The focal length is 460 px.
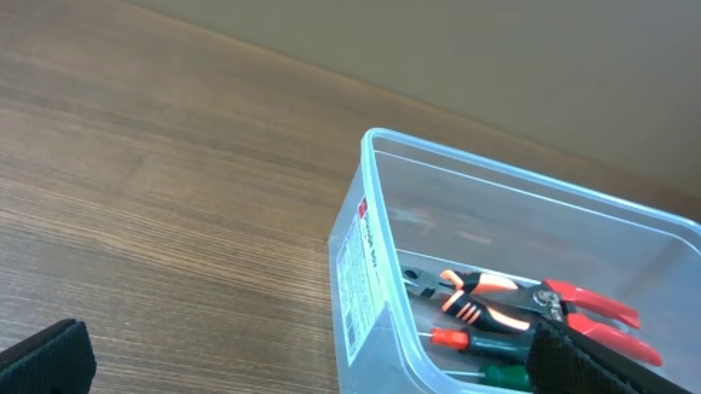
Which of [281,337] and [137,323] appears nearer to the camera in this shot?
[137,323]

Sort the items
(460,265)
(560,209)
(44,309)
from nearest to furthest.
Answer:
(44,309) < (560,209) < (460,265)

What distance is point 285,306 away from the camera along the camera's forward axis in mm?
299

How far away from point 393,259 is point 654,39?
0.584 m

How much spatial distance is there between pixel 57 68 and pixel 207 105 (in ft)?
0.440

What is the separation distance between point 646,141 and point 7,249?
2.609ft

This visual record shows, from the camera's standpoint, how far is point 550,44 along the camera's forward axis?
0.607 metres

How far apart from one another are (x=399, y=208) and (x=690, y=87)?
544 millimetres

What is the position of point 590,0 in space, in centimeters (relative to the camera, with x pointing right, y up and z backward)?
(29.1, 24.0, -57.3)

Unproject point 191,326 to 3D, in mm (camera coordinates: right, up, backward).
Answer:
(-92, -74, -262)

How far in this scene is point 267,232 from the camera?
0.341 metres

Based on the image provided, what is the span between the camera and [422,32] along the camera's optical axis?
0.587 metres

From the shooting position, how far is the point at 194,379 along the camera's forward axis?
241mm

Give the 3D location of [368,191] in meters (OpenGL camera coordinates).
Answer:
(0.009, 0.003, -0.265)

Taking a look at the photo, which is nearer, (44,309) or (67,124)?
(44,309)

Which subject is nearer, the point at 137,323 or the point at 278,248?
the point at 137,323

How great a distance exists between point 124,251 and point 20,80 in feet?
0.661

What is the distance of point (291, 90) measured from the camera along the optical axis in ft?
1.717

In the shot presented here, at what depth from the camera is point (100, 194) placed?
0.304 m

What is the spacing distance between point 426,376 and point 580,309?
28.7 centimetres

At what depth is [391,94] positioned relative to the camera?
0.623 metres

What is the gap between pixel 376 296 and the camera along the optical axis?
0.744 feet

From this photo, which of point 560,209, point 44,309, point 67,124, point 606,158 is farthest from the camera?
point 606,158
